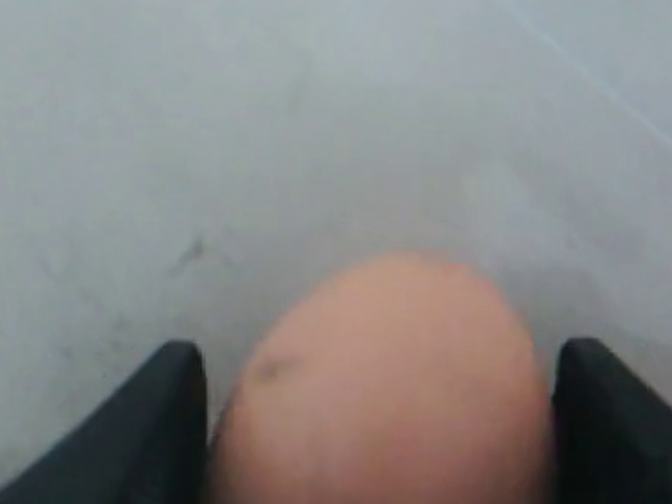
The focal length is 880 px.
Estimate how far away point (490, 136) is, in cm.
13.7
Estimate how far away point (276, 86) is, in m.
0.137
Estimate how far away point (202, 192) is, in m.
0.138
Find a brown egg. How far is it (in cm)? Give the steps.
Position in the image: (378, 483)
Edge pixels: (213, 444), (551, 444)
Size in pixels = 551 - 213 = 338 px
True size ~ 4.1 cm
Distance from the camera = focal length * true size / size in pixels = 880 * 4.1 / 338 = 10.7 cm
